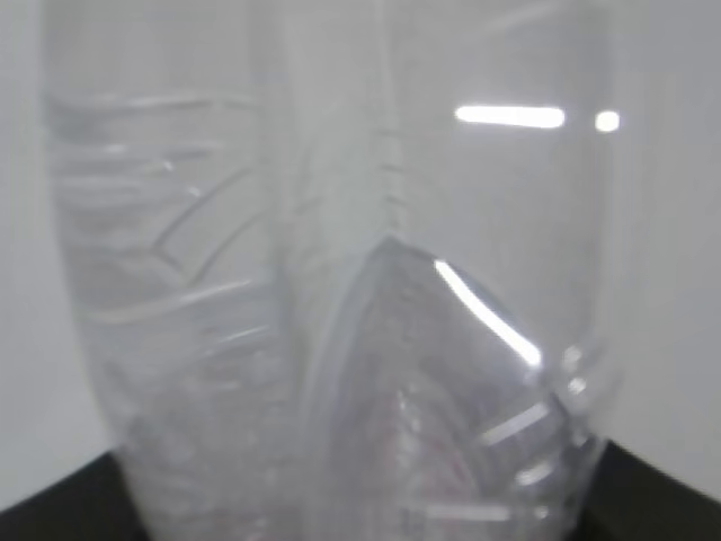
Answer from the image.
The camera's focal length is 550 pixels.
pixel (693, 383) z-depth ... 0.290 meters.
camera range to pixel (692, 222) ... 0.295 meters.
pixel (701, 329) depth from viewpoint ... 0.292 meters.
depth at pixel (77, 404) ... 0.307 meters.
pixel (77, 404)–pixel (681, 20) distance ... 0.393 meters.
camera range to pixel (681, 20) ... 0.306 meters.
